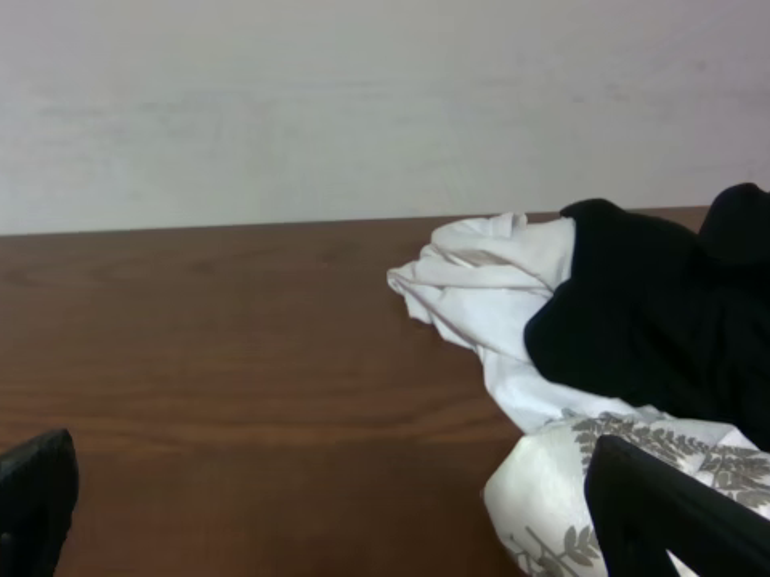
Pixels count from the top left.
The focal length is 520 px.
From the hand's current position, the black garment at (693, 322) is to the right.
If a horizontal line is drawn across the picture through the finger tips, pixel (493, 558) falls below it.
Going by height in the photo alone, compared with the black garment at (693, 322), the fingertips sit lower.
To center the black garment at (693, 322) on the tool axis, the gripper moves 22.4 cm to the right and 8.2 cm down.
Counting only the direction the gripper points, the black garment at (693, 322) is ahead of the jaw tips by 21.1 cm.
